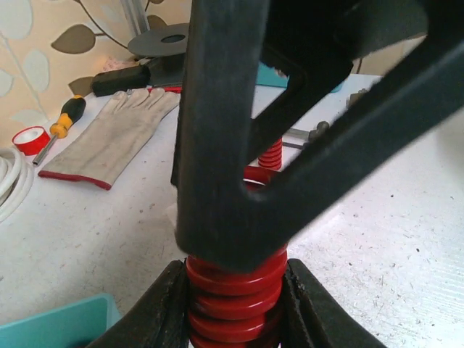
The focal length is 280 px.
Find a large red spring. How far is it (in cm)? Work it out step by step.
Position in the image: (235, 311)
Edges: (191, 297), (278, 297)
Apparent size = 278 - 191 = 87 px
Actual size ~ 2.5 cm
Distance = focal length * actual size / apparent size = 280 * 2.5 / 87 = 8.0 cm
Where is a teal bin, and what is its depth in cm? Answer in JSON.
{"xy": [73, 325], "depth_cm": 20.7}
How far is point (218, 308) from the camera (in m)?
0.075
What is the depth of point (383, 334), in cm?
22.7
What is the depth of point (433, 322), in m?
0.230
